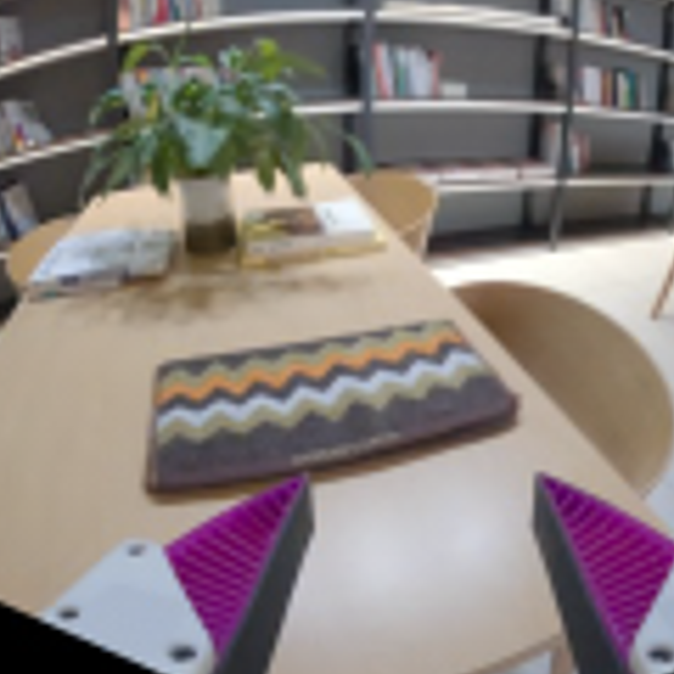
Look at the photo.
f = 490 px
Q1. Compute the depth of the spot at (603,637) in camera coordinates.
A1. 2.8 in

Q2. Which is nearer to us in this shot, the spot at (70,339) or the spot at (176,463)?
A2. the spot at (176,463)

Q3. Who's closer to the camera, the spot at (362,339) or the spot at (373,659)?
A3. the spot at (373,659)

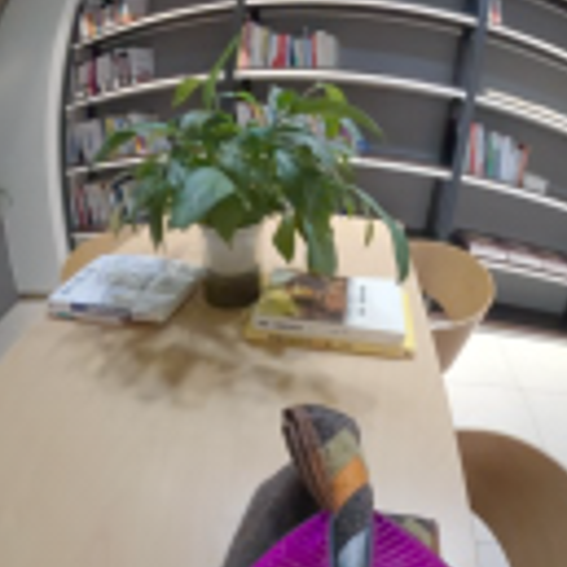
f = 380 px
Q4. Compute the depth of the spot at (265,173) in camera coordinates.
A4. 17.7 in

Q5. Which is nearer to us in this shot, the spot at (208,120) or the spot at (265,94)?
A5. the spot at (208,120)

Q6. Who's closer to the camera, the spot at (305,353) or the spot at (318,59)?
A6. the spot at (305,353)

